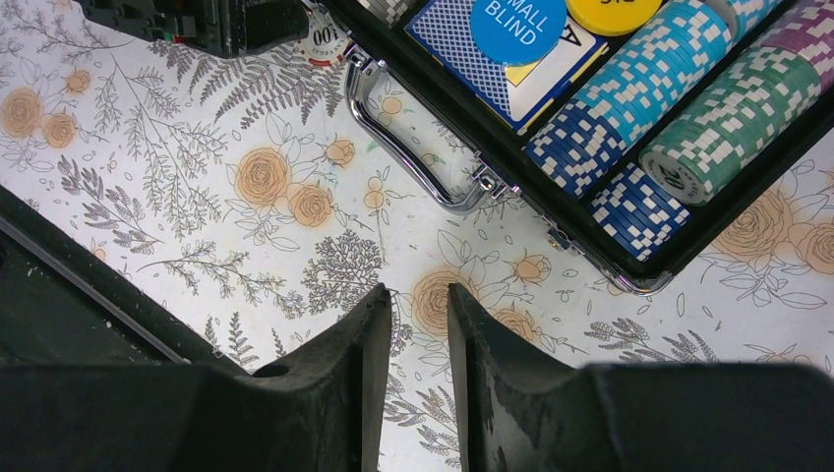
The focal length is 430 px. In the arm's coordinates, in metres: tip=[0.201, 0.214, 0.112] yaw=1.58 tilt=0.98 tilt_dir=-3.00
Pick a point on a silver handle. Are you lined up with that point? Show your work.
Silver handle: pixel (366, 71)
Going straight down, the gripper lands at: (457, 286)
Error right in the image ≈ -0.046 m
Error up in the image ≈ 0.123 m
Image right, in the arm's axes = (cos(yaw), sin(yaw)) = (cos(1.58), sin(1.58)) = (-0.009, 1.000)
Image up, in the arm's axes = (-sin(yaw), cos(yaw)) = (-1.000, -0.009)
Move = error right × image right + error up × image up = -0.046 × (-0.009, 1.000) + 0.123 × (-1.000, -0.009) = (-0.123, -0.047) m
New position = tip + move = (0.201, 0.214) + (-0.123, -0.047) = (0.078, 0.167) m
Length of the move = √((-0.123)² + (-0.047)²) = 0.132 m
Lined up (within 0.02 m)? 0.132 ≥ 0.02, so no
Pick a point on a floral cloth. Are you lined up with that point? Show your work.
Floral cloth: pixel (192, 157)
Going straight down, the gripper lands at: (457, 286)
Error right in the image ≈ -0.184 m
Error up in the image ≈ 0.091 m
Image right, in the arm's axes = (cos(yaw), sin(yaw)) = (cos(1.58), sin(1.58)) = (-0.009, 1.000)
Image up, in the arm's axes = (-sin(yaw), cos(yaw)) = (-1.000, -0.009)
Move = error right × image right + error up × image up = -0.184 × (-0.009, 1.000) + 0.091 × (-1.000, -0.009) = (-0.089, -0.185) m
New position = tip + move = (0.201, 0.214) + (-0.089, -0.185) = (0.112, 0.029) m
Length of the move = √((-0.089)² + (-0.185)²) = 0.205 m
Lined up (within 0.02 m)? 0.205 ≥ 0.02, so no
